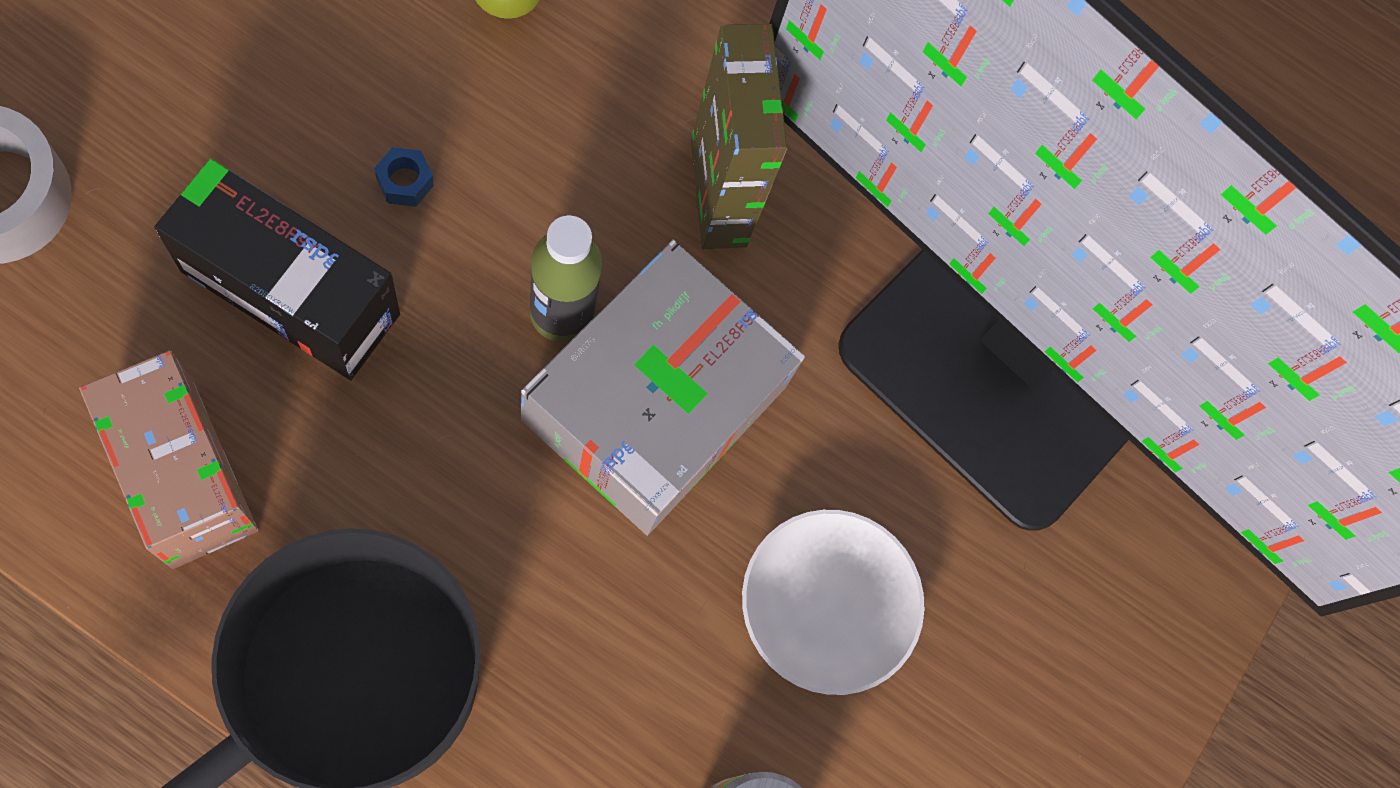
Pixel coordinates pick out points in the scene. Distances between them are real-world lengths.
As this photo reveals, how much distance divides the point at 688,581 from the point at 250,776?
0.794 m

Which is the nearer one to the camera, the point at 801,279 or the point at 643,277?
the point at 643,277

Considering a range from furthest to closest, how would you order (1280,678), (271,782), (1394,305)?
(1280,678) → (271,782) → (1394,305)

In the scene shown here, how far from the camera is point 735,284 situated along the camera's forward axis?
117.1 centimetres

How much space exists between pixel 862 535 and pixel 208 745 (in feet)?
2.998

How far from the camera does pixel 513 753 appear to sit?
105.2 cm

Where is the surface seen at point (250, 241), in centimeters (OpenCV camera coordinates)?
(-31.3, -10.6, 103.9)

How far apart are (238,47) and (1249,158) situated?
2.547ft

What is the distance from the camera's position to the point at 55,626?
1.675 m

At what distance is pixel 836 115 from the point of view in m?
1.063

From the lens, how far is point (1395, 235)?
1.256 m

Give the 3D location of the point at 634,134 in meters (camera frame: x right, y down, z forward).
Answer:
(-0.053, -0.208, 1.196)

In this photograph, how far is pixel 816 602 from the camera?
1.104m

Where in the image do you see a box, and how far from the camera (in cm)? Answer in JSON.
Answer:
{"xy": [658, 386], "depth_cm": 105.3}

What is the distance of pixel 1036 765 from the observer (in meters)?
1.095

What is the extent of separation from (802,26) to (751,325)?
21.2 cm

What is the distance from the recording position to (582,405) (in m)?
1.043

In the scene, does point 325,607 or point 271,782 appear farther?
point 271,782
